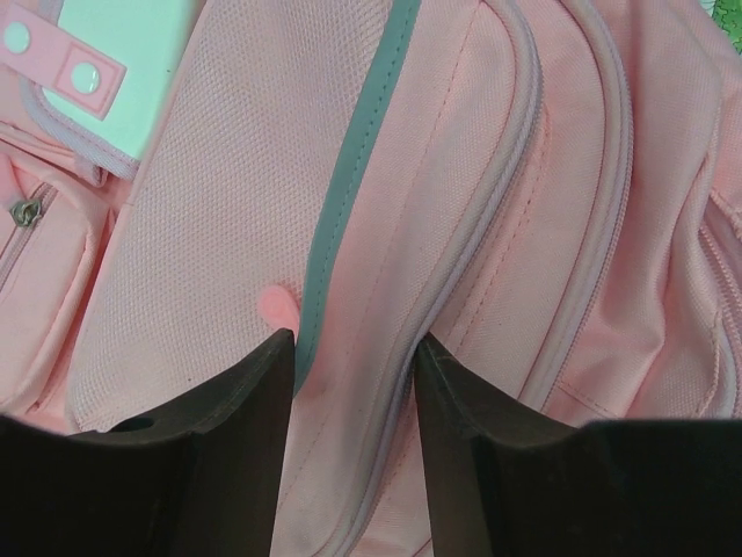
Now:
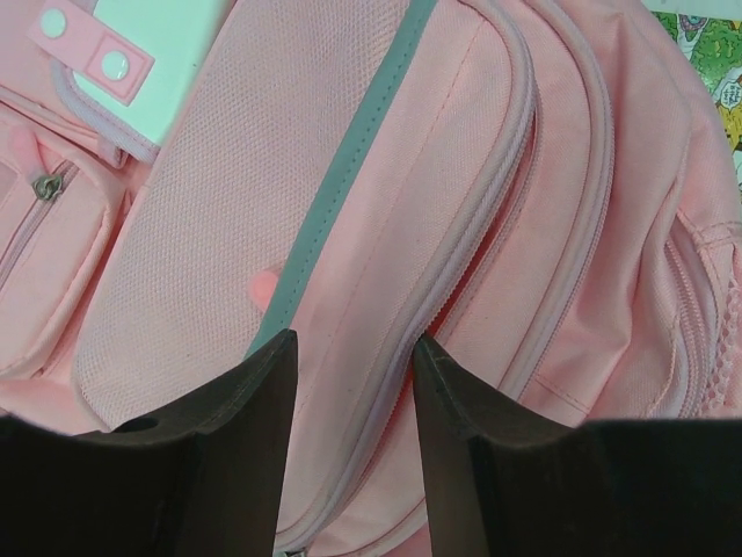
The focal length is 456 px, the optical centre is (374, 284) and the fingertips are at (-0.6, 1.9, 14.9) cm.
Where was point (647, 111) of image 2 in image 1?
[670, 76]
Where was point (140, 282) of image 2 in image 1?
[133, 305]
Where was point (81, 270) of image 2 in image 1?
[68, 298]
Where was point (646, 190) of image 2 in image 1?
[673, 171]
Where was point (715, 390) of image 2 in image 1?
out of view
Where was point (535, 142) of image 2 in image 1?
[543, 126]
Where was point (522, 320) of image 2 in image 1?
[540, 324]
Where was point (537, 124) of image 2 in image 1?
[544, 107]
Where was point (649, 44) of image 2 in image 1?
[668, 4]
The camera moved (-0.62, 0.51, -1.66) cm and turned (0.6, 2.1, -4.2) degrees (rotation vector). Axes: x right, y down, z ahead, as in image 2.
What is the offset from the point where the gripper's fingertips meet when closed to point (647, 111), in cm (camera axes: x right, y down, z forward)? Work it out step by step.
Same point in image 1: (670, 76)
Lens distortion: small
With the camera's turn undone = (670, 76) rotated by (-0.6, -2.1, 4.2) degrees = (659, 107)
Disparity in x = 659 - 647 = 12 px
Pixels from centre = 659 - 374 = 285 px
Depth = (focal length * move right - pixels from centre * move ahead) / disparity = (456 * (-0.62) - 285 * (-1.66)) / 12 = (-282.72 - (-473.1)) / 12 = 190.38 / 12 = 15.9 cm
Right of the camera = (x - centre x) * depth / focal length = (647 - 374) * 15.9 / 456 = 9.5 cm
Down from the camera = (y - centre y) * depth / focal length = (111 - 284) * 15.9 / 456 = -6.0 cm
Offset = (right, down, depth) - fingertips = (9.5, -6.0, 15.9) - (-0.6, 1.9, 14.9) = (10.1, -7.9, 1.0) cm
Between the fingers? no
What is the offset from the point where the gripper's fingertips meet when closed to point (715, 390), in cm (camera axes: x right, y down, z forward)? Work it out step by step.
Same point in image 1: out of view, so can't triangulate
Estimated depth ≈ 15.2 cm
Right of the camera ≈ 11.6 cm
Down from the camera ≈ 3.6 cm
Offset = (right, down, depth) - fingertips = (11.6, 3.6, 15.2) - (-0.6, 1.9, 14.9) = (12.2, 1.7, 0.3) cm
Between the fingers? no
